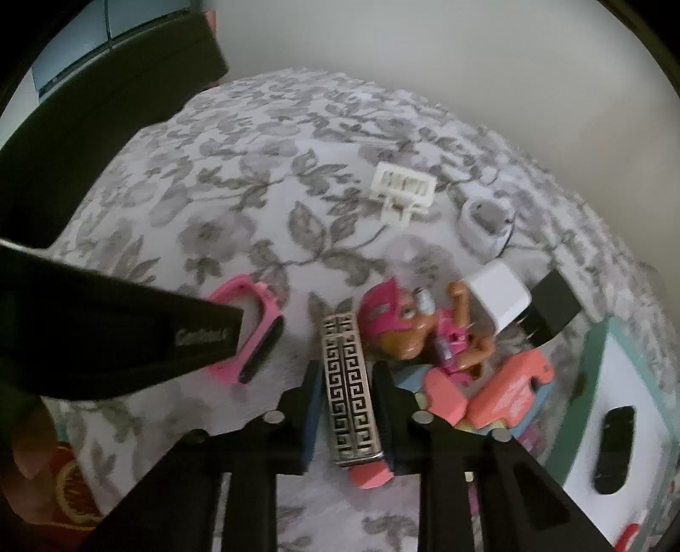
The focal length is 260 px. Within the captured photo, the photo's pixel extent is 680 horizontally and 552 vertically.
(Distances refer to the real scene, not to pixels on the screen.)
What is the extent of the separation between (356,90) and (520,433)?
22.51 inches

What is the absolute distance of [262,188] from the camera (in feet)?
0.712

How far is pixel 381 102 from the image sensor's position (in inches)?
14.17

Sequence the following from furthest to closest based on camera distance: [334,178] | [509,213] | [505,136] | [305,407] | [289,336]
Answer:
[505,136] → [334,178] → [509,213] → [289,336] → [305,407]

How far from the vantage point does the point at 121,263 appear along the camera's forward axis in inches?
6.71

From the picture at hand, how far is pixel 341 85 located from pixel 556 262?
51.0 cm

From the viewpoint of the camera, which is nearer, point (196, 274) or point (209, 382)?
point (209, 382)

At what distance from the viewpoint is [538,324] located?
0.145 metres

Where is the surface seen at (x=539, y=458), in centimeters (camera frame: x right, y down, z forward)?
(13.2, 10.8, 11.4)

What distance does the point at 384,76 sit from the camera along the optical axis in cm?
44.0

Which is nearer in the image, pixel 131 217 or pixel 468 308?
pixel 468 308

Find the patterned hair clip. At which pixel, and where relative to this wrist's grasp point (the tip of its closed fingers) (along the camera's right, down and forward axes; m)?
(349, 389), offset (0.001, 0.003, -0.019)

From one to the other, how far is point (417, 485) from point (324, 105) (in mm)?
479

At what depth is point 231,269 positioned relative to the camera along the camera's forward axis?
17.2 cm

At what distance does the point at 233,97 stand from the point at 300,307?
1.668ft

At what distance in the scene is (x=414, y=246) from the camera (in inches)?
7.53

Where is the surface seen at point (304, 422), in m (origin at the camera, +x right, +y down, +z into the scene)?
(-0.013, 0.041, 0.078)

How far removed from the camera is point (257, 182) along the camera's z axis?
8.68 inches
